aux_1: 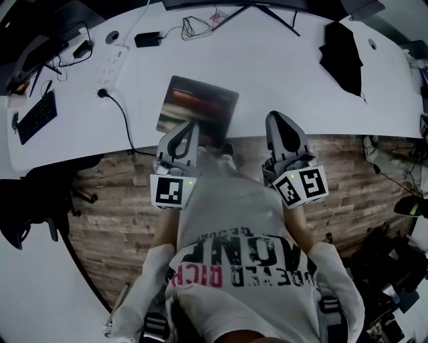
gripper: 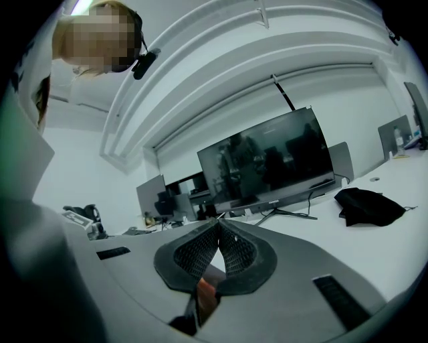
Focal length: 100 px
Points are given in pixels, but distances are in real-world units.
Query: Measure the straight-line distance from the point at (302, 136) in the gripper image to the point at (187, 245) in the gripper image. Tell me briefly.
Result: 504 millimetres
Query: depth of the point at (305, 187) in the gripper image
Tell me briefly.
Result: 348 millimetres, roughly.
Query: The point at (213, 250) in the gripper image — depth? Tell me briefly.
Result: Somewhere near 91 millimetres.
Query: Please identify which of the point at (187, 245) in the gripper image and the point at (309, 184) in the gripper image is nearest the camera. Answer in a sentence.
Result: That would be the point at (187, 245) in the gripper image.
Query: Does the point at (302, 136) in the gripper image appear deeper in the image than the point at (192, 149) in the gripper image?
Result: Nope.
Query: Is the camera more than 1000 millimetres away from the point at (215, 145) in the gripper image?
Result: Nope.
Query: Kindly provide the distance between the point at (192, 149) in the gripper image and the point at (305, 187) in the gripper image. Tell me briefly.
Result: Approximately 1024 millimetres.
